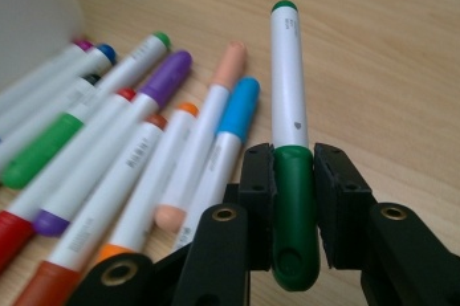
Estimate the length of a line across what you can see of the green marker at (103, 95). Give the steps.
True span ≈ 13.1 cm
Edge pixels: (4, 183), (168, 38)
Span in pixels = √((168 − 4)² + (183 − 38)²) = 219 px
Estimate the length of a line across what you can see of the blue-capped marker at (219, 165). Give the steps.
True span ≈ 1.5 cm
Edge pixels: (207, 161), (233, 171)
Span in pixels = √((233 − 207)² + (171 − 161)²) = 28 px
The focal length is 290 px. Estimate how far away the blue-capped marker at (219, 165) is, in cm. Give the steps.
Depth = focal length × true span ÷ span in pixels = 290 × 1.5 ÷ 28 = 15.5 cm
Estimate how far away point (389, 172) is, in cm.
16.4
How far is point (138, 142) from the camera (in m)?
0.157
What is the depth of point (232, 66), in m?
0.190
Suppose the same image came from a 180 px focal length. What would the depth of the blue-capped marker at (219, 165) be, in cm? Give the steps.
Depth = focal length × true span ÷ span in pixels = 180 × 1.5 ÷ 28 = 9.6 cm
